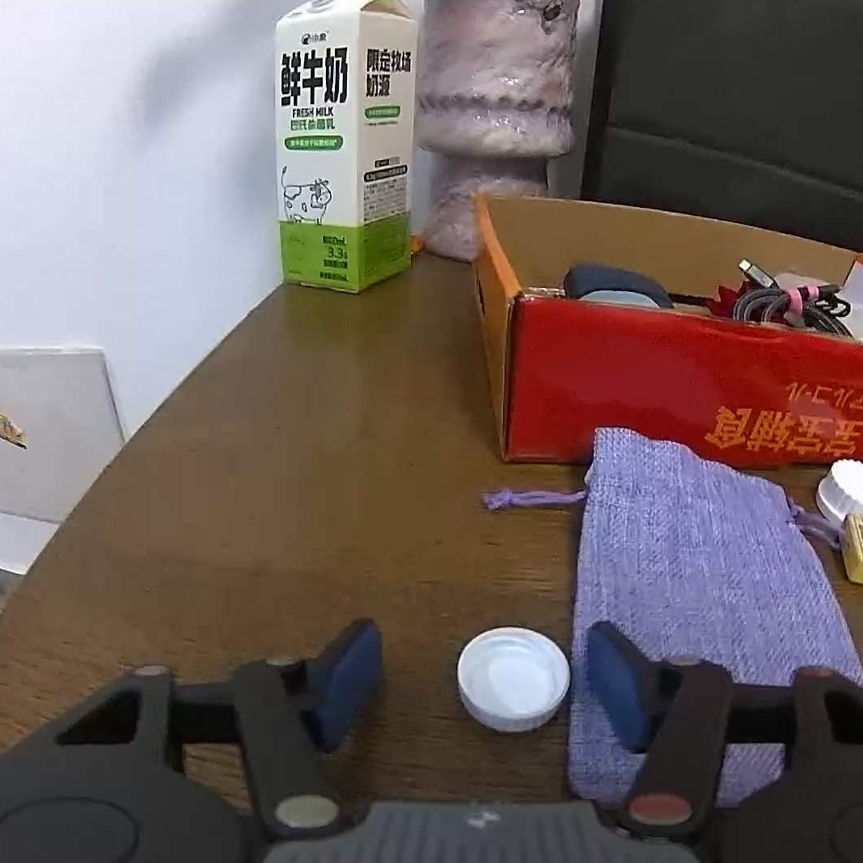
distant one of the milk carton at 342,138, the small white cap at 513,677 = milk carton
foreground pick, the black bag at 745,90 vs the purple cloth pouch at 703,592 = purple cloth pouch
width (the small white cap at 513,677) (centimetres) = 3.0
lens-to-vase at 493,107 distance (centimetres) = 38.7
